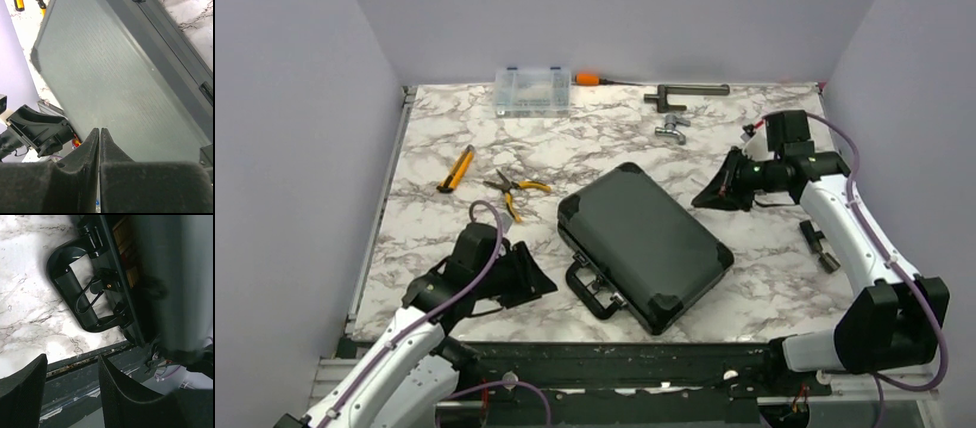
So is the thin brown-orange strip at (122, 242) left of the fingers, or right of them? Going by the photo, right.
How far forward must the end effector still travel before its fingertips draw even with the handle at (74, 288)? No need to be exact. 10 cm more.
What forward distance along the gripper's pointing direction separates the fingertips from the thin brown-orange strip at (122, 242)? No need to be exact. Close to 15 cm.
